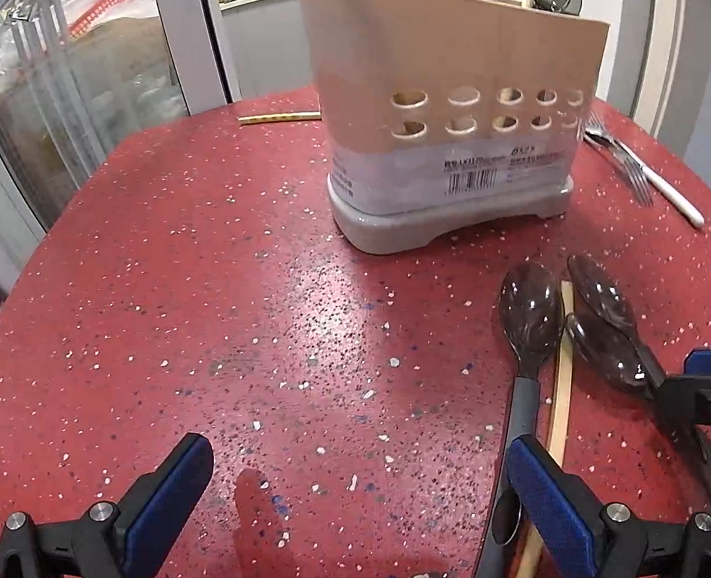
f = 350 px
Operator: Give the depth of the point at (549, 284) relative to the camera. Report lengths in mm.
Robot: Maybe 141mm.
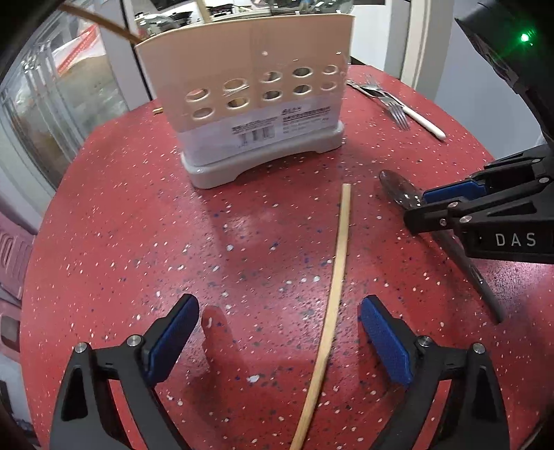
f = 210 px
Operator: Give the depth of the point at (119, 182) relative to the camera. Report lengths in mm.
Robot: Maybe 216mm.
